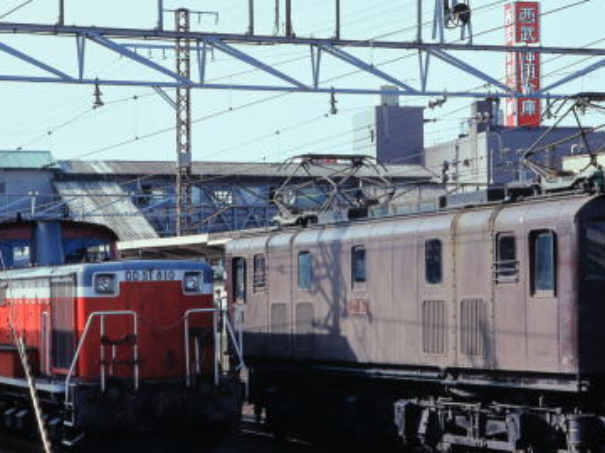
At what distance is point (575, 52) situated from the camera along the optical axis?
2047 cm

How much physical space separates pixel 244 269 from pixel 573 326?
9.43m

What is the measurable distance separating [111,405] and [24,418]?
3.23 meters

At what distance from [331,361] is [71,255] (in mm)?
4785

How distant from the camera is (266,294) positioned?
891 inches

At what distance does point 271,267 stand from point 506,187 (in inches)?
258

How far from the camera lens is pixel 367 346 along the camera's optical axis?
64.2 feet

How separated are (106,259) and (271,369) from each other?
330cm

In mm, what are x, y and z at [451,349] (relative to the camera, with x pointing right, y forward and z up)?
(1911, 17373, -1588)

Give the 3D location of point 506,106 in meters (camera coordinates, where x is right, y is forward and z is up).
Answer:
(9.33, 61.97, 5.50)

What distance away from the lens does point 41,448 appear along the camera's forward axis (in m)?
21.4

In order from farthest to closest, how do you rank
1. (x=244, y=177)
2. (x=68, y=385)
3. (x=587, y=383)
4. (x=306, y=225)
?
(x=244, y=177), (x=306, y=225), (x=68, y=385), (x=587, y=383)

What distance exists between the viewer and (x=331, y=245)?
2048cm

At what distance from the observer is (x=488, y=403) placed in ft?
56.3

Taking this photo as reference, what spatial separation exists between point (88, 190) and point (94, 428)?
52889 millimetres

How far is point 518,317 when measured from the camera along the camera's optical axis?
1598cm

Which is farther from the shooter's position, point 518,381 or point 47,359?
point 47,359

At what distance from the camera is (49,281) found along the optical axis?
20.1m

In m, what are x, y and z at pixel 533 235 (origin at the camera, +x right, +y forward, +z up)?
(2.68, 15.68, -0.11)

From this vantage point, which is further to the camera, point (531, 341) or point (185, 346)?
point (185, 346)

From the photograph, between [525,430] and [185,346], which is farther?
[185,346]

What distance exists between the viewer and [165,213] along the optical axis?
63.2 m

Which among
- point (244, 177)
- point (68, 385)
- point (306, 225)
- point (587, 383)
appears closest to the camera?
point (587, 383)
